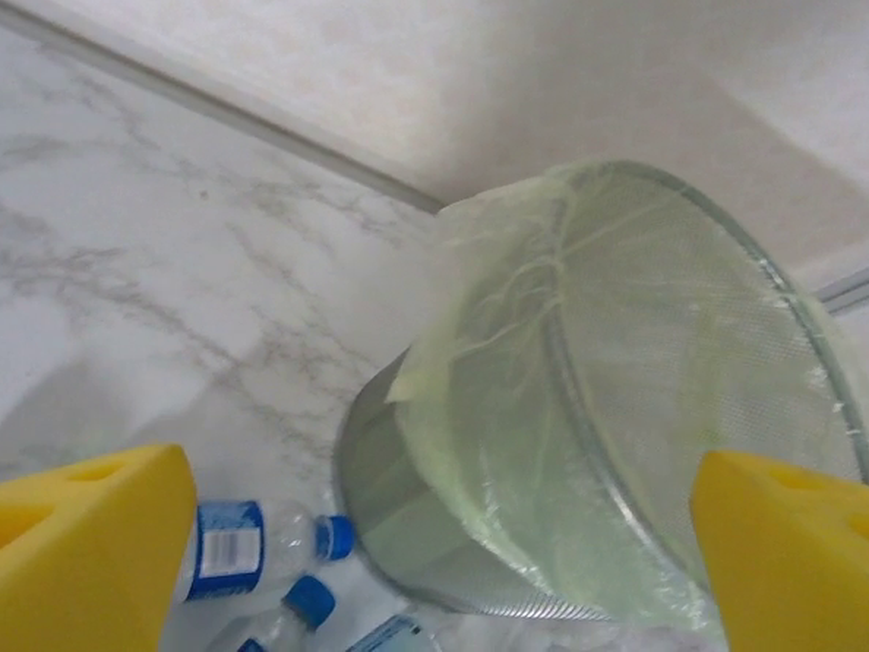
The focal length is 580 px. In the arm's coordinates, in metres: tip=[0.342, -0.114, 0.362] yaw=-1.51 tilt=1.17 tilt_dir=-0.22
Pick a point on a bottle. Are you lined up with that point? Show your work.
Bottle: at (249, 546)
Spot straight below the gripper: (124, 606)
Offset right in the picture: about 0.053 m
Offset up in the picture: about 0.033 m
Picture right, in the arm's axes = (cos(yaw), sin(yaw)) = (cos(-1.51), sin(-1.51)) = (0.061, -0.998)
Picture up, in the arm's axes = (-sin(yaw), cos(yaw)) = (0.998, 0.061)
Move = offset right * picture right + offset up * picture up = 0.053 * (0.061, -0.998) + 0.033 * (0.998, 0.061) = (0.036, -0.051) m
Target = tip + move = (0.342, -0.114) + (0.036, -0.051) = (0.378, -0.165) m
Length of the move = sqrt(0.036^2 + (-0.051)^2) = 0.062 m
Lined up (within 0.02 m)? 0.062 >= 0.02, so no
